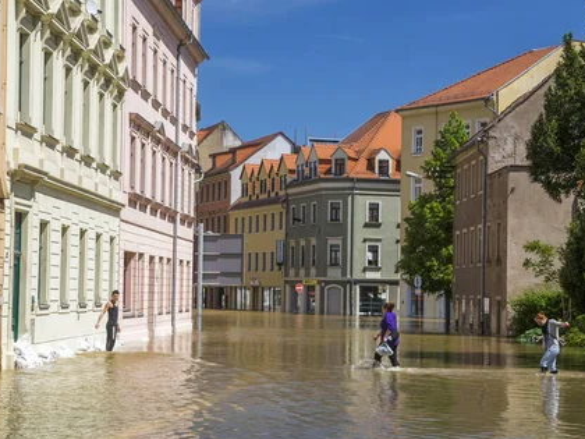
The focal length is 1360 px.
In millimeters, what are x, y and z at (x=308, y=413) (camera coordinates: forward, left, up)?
(18705, -221, -2672)

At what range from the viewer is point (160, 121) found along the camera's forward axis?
167 feet

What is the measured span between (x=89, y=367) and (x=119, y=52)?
14.3 m

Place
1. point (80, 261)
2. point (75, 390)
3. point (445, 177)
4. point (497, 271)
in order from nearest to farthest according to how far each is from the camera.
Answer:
1. point (75, 390)
2. point (80, 261)
3. point (497, 271)
4. point (445, 177)

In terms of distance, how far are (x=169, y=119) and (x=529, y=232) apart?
1578 cm

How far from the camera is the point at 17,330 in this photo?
2993 cm

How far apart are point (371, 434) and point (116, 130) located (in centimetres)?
2667

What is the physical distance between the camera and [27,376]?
24970mm

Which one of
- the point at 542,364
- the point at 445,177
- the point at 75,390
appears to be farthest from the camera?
the point at 445,177

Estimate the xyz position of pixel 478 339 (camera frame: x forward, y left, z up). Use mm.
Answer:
(53958, -7410, -4773)

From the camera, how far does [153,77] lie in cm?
5003

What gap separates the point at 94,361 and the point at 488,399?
475 inches

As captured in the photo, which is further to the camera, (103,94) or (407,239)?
(407,239)

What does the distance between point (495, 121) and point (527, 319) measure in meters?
9.90

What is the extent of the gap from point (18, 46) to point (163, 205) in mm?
24637

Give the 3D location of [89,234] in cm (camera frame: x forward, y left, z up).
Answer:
(3735, 557, -42)

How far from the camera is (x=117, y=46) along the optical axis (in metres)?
40.7

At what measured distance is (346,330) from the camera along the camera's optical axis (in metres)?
63.8

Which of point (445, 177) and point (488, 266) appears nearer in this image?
point (488, 266)

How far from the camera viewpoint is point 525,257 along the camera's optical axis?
188ft

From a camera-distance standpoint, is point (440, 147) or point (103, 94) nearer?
point (103, 94)

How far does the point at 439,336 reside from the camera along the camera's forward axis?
5744 cm

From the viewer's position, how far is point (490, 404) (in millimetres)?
20732
